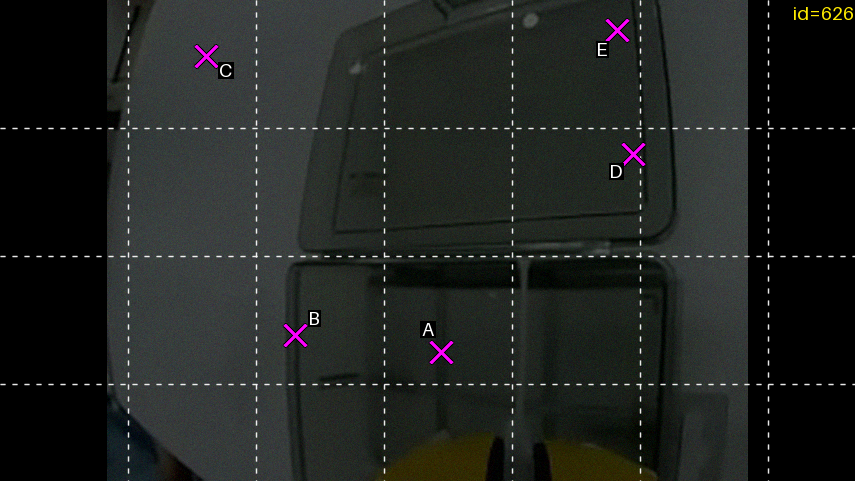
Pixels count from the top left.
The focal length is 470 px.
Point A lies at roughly 0.208 m from the camera.
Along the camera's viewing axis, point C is 0.429 m out.
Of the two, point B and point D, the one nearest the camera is point D.
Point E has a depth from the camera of 0.146 m.
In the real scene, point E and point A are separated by 0.153 m, point to point.
